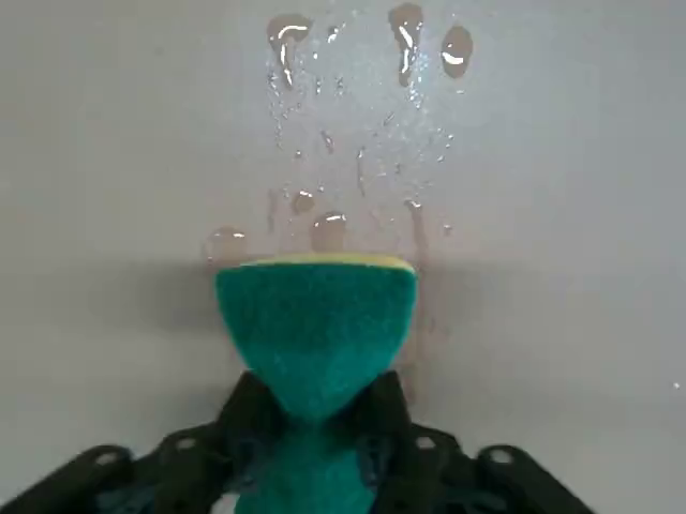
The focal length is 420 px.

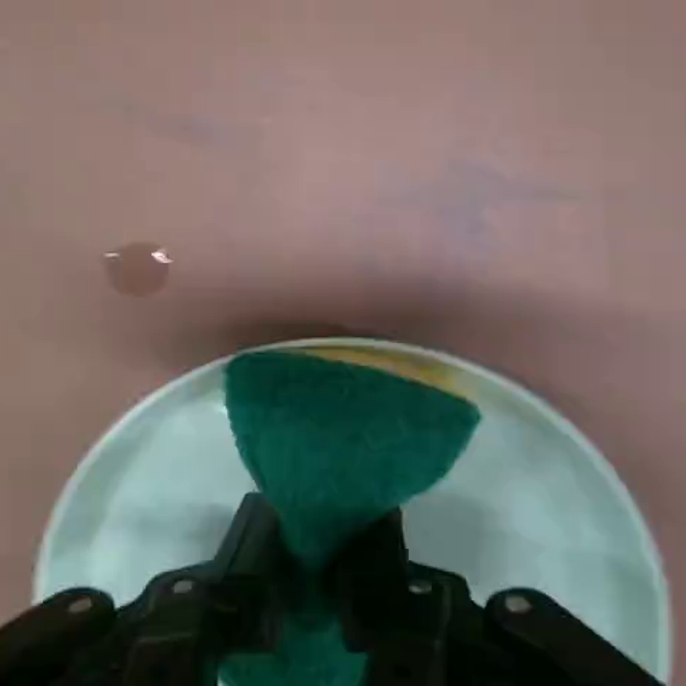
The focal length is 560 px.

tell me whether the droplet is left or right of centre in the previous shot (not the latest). right
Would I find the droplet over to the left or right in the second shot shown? left
